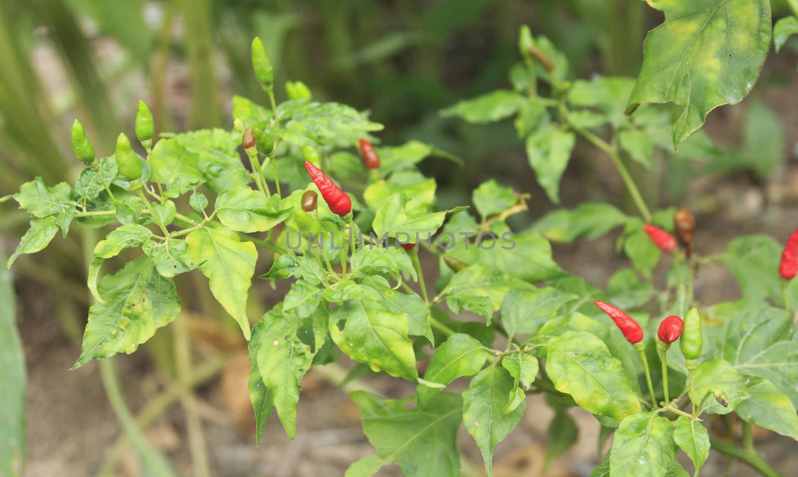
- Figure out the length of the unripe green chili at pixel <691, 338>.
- 0.8 inches
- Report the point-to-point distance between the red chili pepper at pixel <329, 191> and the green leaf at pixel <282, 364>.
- 2.5 inches
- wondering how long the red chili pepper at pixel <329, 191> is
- 0.9 inches
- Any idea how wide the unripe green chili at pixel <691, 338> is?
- 0.3 inches
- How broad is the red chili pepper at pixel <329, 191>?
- 0.3 inches
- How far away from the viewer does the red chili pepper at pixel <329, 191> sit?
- 15.2 inches
